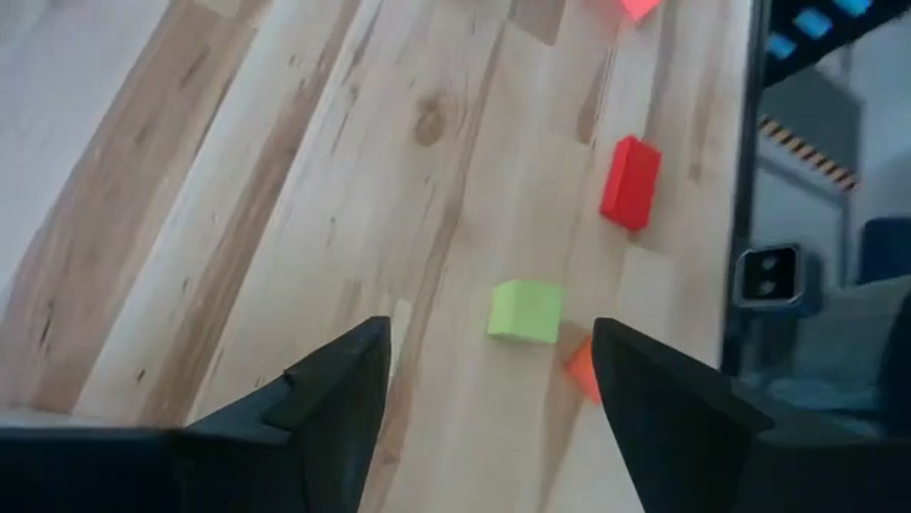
- How far apart are the jaw tips and the yellow-green cube located at 525,309?
- 15.1 cm
